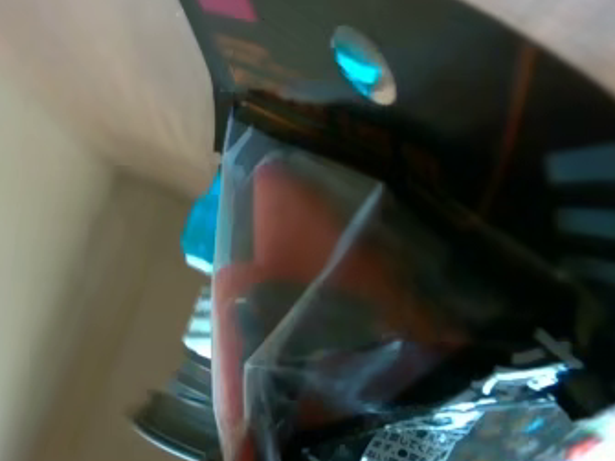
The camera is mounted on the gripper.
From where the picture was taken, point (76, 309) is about 98.0 cm away.
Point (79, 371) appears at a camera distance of 98.0 cm.
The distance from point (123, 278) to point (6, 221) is 30.0 cm.
